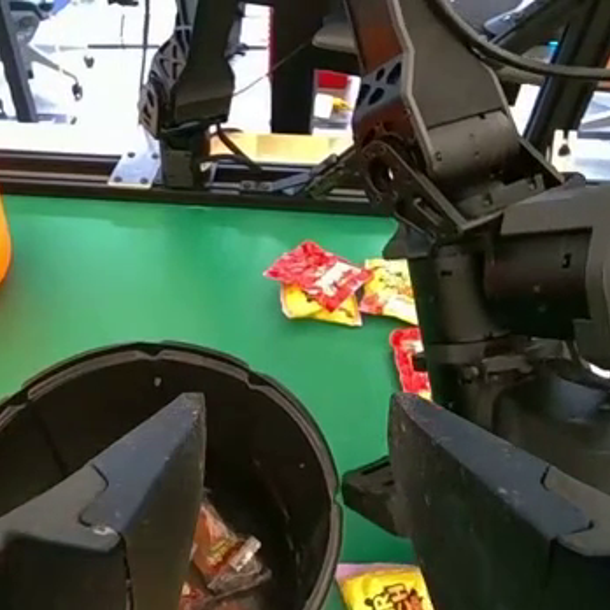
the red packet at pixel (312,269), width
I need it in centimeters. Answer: It measures about 7.8 cm.
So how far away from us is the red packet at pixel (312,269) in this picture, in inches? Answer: The depth is 20.3 in.
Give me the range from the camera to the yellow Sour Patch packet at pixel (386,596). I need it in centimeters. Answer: Depth: 31.9 cm.
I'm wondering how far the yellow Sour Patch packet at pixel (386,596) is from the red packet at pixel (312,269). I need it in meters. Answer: Around 0.283 m.
